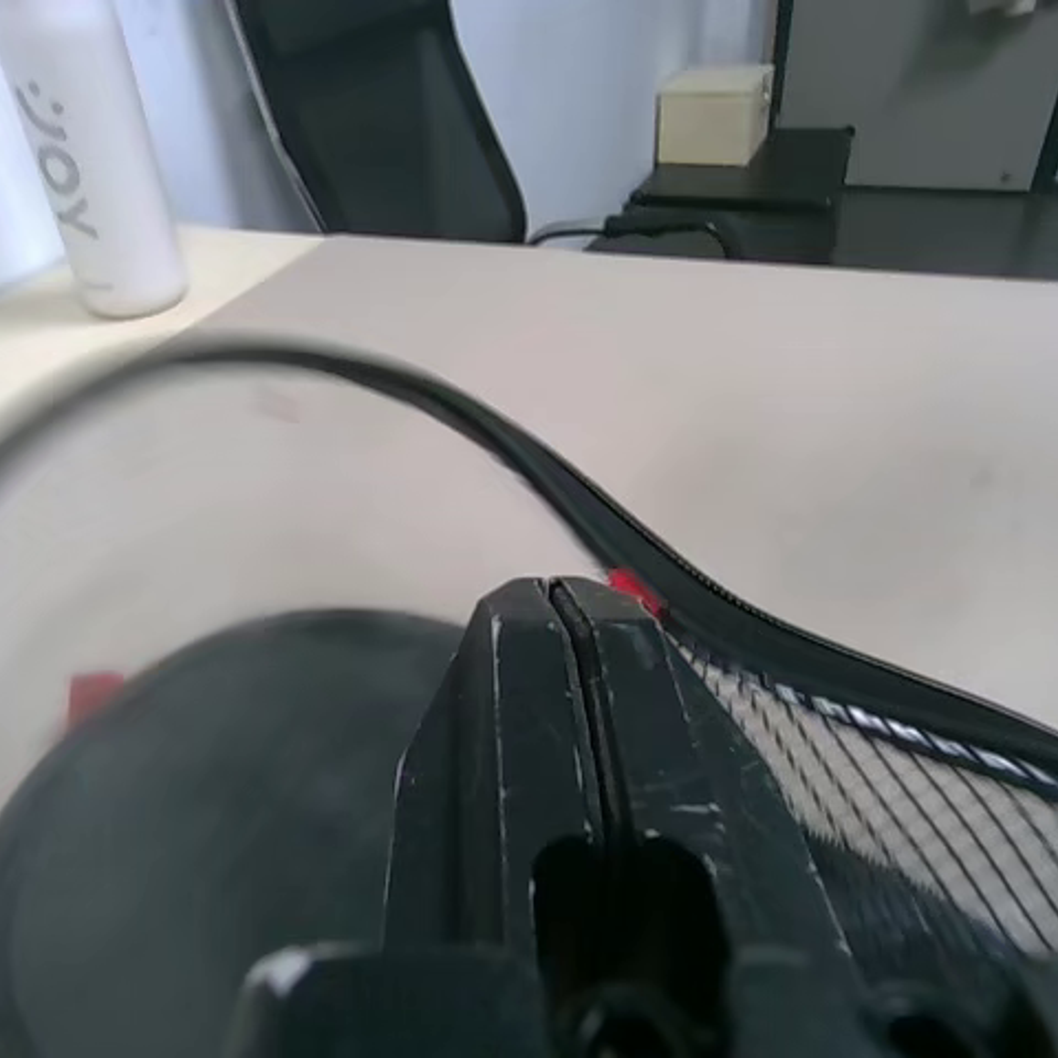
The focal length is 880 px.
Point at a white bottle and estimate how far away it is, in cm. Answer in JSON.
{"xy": [62, 49], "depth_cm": 57.5}
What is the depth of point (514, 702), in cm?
6.8
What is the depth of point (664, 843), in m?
0.060
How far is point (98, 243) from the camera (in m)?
0.636
